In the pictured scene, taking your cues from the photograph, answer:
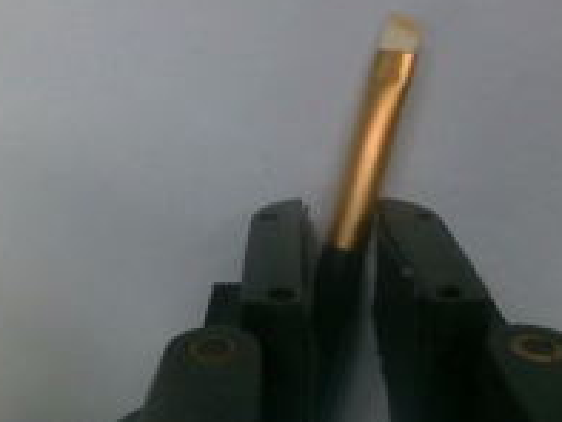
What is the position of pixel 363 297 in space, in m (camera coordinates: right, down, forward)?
(0.012, 0.013, 0.094)

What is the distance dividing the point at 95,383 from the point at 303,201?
1.93 inches

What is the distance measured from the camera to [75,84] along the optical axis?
0.362ft

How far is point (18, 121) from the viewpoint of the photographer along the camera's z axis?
0.110m

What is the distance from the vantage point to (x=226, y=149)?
110mm

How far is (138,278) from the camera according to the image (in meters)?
0.110

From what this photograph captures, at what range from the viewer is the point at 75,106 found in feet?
0.362

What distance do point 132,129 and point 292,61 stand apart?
3.1 centimetres

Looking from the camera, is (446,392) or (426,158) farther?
(426,158)

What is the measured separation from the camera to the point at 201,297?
0.360 ft

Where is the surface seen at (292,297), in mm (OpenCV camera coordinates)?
(1, 10, 71)

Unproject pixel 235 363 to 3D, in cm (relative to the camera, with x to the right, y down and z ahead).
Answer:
(-0.5, 1.5, 6.2)

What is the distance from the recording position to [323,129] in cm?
11.0

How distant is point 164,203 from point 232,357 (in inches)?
2.04

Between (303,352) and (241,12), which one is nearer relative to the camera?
(303,352)

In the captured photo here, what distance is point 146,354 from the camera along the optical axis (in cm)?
11.0

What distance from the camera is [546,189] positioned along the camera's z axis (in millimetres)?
110

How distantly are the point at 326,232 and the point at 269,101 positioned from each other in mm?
28

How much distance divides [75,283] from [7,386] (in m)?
0.022

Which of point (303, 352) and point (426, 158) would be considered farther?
point (426, 158)
